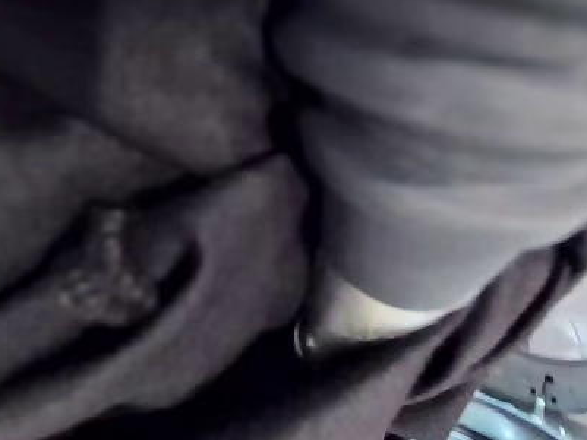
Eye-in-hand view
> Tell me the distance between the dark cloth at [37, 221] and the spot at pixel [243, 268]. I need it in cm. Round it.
3 cm
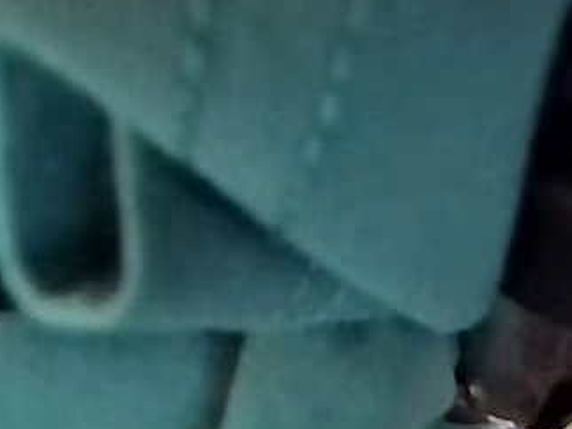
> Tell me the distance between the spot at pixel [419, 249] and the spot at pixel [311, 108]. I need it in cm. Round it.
2 cm
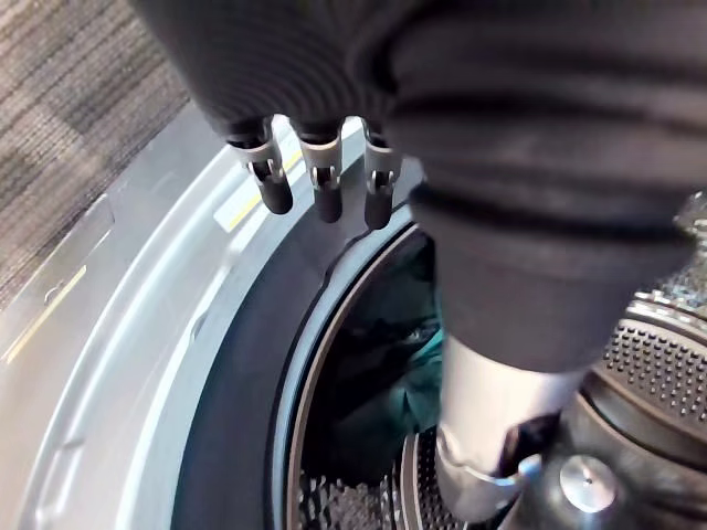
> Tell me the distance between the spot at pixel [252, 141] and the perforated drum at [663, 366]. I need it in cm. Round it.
62 cm
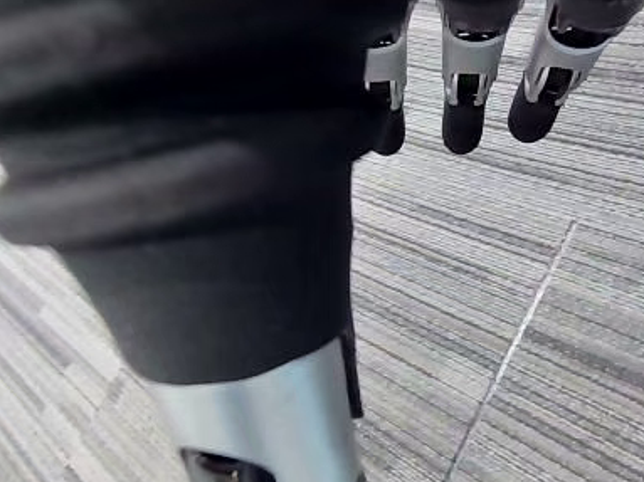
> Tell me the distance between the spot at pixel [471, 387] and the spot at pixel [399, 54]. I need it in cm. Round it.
40 cm
